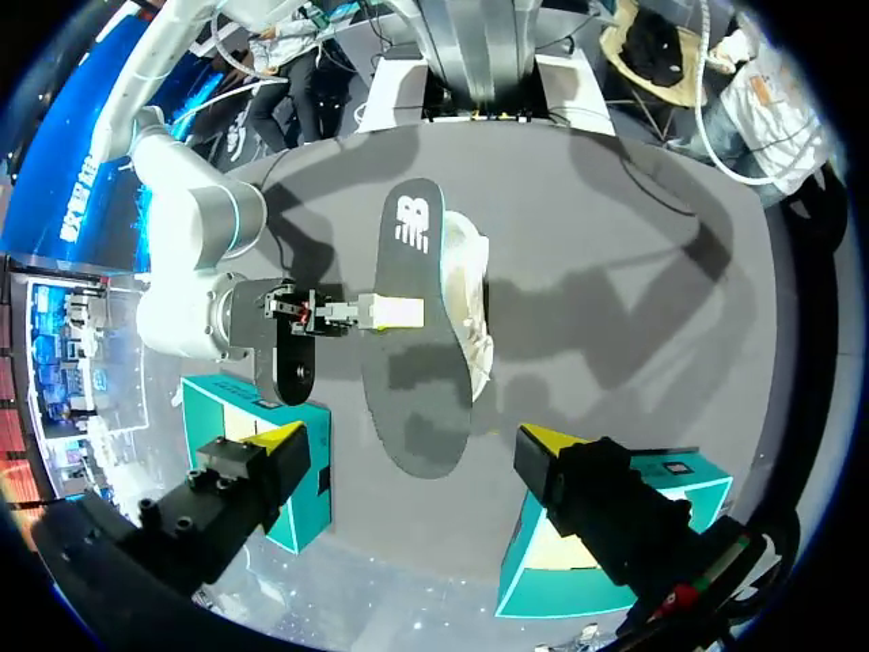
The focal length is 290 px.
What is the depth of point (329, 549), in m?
0.53
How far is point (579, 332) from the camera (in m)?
0.42
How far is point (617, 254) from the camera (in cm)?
40.4
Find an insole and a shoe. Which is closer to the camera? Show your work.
Insole: pixel (414, 370), depth ≈ 22.7 cm
Shoe: pixel (463, 258), depth ≈ 40.1 cm
Depths: 22.7 < 40.1
Closer to the camera: insole
